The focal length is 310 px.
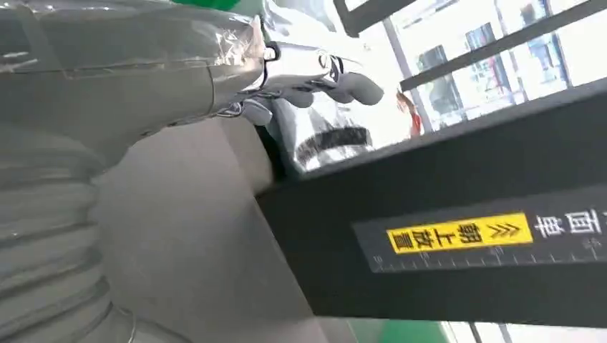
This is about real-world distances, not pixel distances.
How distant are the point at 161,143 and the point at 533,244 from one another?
0.259 metres

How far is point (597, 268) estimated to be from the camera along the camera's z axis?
0.569 feet

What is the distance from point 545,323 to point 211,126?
0.286 meters

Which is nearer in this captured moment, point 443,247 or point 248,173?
point 443,247

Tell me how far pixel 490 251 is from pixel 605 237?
5.6 cm

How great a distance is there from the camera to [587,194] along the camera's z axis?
0.163m

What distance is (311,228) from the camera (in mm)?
265

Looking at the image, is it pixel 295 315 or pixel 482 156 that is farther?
pixel 295 315

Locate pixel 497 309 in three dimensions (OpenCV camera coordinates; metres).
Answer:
(0.133, 0.093, 0.209)

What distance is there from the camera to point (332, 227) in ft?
0.832

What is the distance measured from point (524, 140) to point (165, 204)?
0.230m

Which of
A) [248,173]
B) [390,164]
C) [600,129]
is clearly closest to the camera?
[600,129]

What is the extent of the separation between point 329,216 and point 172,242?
119 millimetres

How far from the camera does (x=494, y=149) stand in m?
0.177

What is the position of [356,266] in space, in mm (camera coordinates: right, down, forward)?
(44, 77, 255)

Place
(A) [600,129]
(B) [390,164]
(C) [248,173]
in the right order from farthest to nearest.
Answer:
(C) [248,173] → (B) [390,164] → (A) [600,129]

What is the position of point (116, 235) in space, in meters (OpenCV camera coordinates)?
(-0.116, 0.039, 0.192)

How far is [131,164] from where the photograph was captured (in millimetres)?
212

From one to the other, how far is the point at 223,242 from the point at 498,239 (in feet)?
0.640

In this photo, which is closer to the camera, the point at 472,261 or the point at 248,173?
the point at 472,261

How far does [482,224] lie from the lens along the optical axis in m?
0.195

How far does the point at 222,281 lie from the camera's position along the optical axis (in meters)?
0.239

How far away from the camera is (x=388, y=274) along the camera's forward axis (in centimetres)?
24.3
